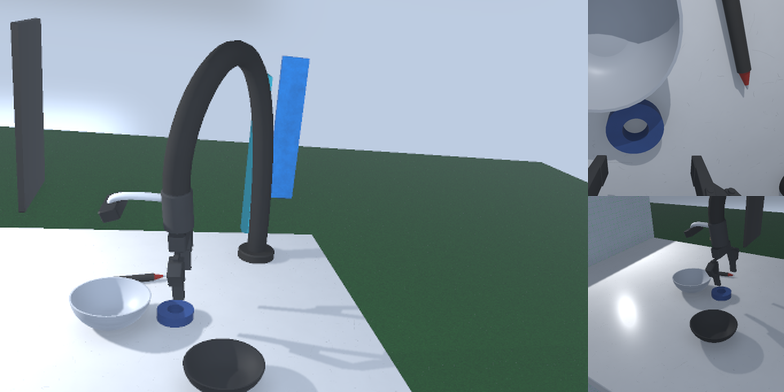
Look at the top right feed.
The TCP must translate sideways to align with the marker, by 9.7 cm to the right.
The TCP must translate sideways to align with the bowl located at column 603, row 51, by 5.0 cm to the left.
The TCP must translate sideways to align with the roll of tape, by 2.0 cm to the left.
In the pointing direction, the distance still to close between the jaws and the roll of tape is 5.2 cm.
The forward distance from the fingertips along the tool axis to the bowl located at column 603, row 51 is 4.9 cm.
